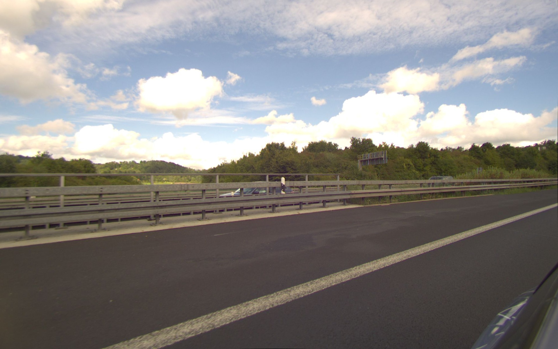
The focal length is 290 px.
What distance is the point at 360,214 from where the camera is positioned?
987 centimetres

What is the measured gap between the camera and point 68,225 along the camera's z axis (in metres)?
8.13

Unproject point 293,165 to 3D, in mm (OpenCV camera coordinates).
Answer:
(2157, -664, 33178)

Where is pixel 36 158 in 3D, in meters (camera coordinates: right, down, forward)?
(-61.37, -3.17, 74.07)

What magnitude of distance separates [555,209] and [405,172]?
67.7m

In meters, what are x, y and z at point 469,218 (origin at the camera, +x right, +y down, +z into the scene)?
(6.16, 1.45, 9.13)

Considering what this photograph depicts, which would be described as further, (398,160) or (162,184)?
(398,160)

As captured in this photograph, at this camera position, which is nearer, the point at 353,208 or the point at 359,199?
the point at 353,208

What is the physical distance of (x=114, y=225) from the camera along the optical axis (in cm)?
746

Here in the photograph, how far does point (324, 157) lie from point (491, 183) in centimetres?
5234

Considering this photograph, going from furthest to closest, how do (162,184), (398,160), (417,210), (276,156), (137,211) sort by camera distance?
(398,160) > (276,156) > (417,210) > (162,184) > (137,211)

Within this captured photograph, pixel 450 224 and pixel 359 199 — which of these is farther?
pixel 359 199

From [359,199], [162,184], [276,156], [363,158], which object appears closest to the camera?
[162,184]

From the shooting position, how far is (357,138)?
79.7m

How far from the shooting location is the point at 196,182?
8.25 meters

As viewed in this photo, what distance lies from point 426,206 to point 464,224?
14.4 feet

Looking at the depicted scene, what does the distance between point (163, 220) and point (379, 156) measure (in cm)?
5770

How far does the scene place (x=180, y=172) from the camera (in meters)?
9.06

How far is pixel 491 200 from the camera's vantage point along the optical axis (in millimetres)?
15285

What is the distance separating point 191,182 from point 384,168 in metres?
73.9

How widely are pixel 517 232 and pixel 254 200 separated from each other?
6973mm

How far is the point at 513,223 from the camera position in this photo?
27.8ft

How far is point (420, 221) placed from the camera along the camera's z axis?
8586mm
